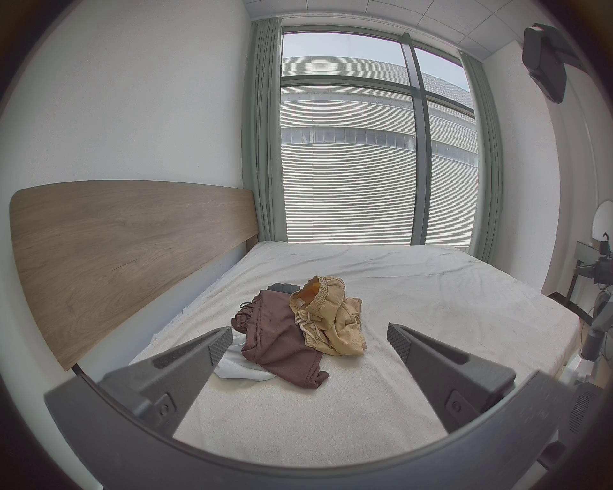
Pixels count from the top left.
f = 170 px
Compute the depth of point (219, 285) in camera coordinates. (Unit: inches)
About 28.1 inches.
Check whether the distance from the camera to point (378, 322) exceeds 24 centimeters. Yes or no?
Yes.
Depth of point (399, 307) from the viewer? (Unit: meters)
About 0.571 meters.
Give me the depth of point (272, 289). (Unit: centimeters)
About 62.9 centimeters.
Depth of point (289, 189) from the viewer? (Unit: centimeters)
About 152.0 centimeters.
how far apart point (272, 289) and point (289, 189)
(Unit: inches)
About 44.8 inches.
